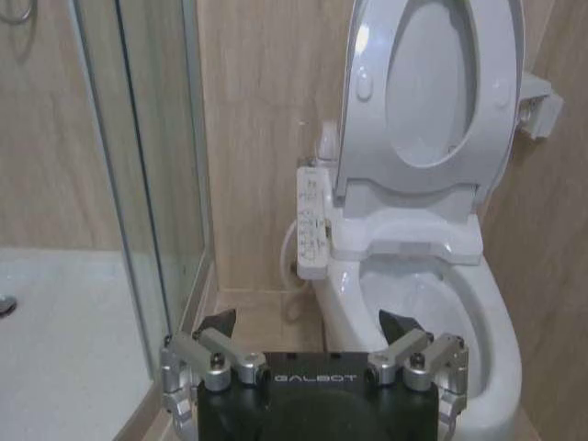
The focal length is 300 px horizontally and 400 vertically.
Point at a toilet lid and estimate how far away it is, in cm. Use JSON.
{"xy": [435, 64], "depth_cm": 68.2}
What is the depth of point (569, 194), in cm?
81.3
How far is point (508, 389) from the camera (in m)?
0.521
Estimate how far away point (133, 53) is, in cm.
60.3
